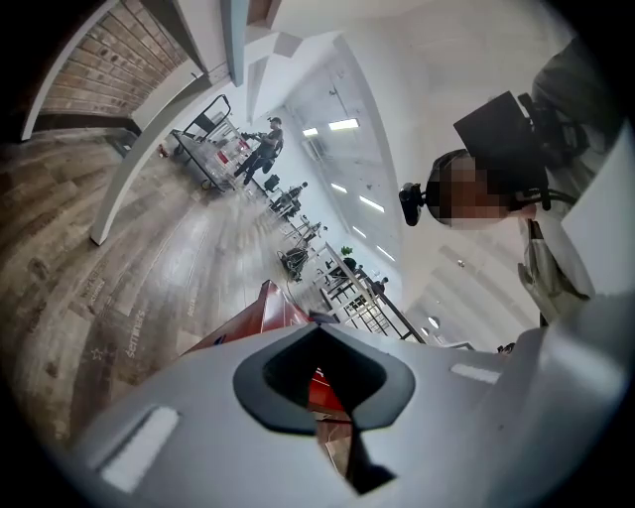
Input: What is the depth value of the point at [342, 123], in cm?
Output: Its depth is about 294.4 cm.
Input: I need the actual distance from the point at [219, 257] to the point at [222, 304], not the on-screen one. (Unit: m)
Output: Estimated: 0.400 m.
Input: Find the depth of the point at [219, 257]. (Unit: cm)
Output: The point at [219, 257] sits about 99.5 cm away.
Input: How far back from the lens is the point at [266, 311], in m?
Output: The camera is 0.178 m from the point at [266, 311].
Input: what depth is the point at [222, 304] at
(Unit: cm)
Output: About 74.8 cm from the camera.
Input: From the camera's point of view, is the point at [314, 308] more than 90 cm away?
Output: Yes.
